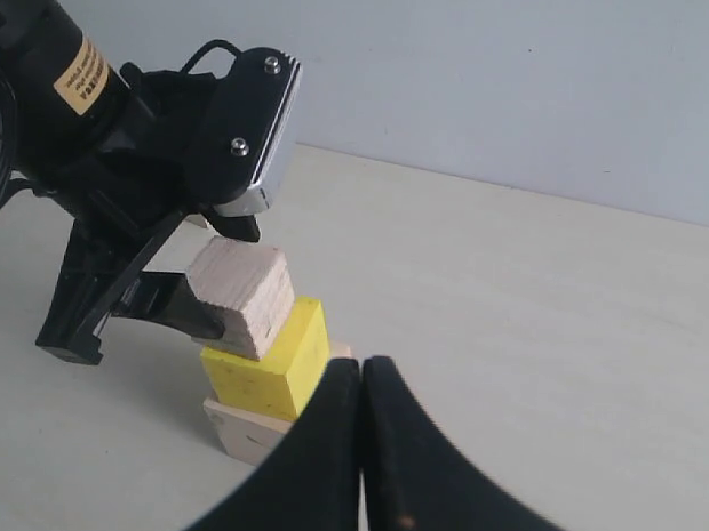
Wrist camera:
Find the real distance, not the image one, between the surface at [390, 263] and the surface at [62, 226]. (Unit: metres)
About 0.396 m apart.

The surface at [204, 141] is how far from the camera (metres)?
About 0.237 m.

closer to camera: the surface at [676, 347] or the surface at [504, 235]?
The surface at [676, 347] is in front.

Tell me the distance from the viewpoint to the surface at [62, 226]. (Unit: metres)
That's 0.674 m.

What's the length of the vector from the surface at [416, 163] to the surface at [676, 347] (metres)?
0.345 m or so.

